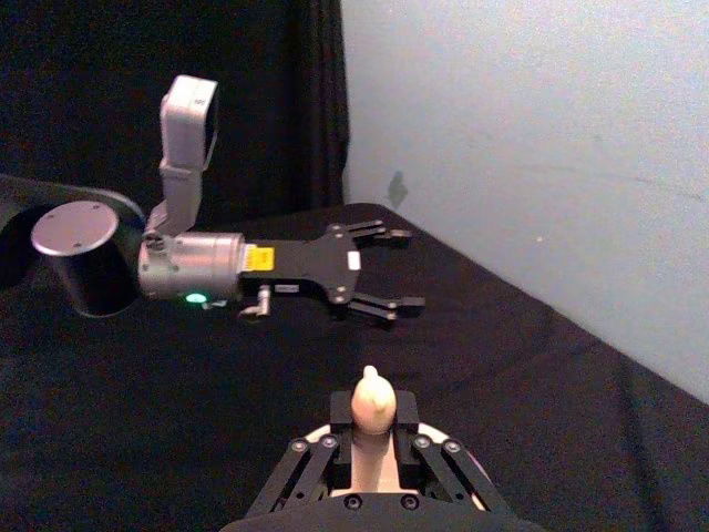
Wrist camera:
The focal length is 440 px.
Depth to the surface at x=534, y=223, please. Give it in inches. 21.3 in
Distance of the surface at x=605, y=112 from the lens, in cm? 43.0 cm
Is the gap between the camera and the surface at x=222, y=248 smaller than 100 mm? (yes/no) no
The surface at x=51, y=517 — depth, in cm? 29.8 cm
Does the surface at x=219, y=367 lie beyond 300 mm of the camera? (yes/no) yes
